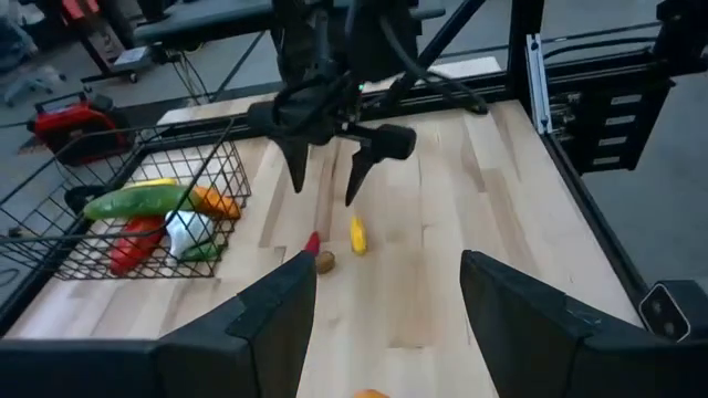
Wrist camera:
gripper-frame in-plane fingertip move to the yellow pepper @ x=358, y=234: left 1 centimetre and down 13 centimetres
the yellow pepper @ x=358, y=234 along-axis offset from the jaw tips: 31 centimetres
